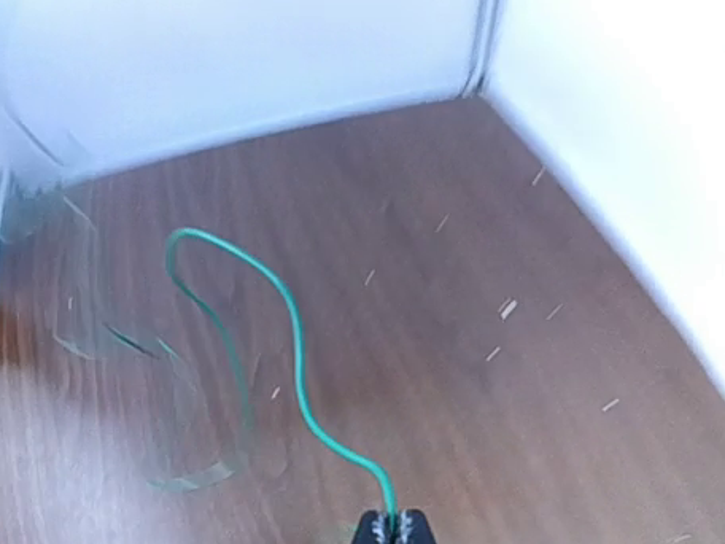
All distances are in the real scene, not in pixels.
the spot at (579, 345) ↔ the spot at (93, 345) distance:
477 mm
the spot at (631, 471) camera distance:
415 mm
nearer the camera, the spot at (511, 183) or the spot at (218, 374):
the spot at (218, 374)
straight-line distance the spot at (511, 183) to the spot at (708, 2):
321 mm
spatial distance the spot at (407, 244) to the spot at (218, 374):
239 mm
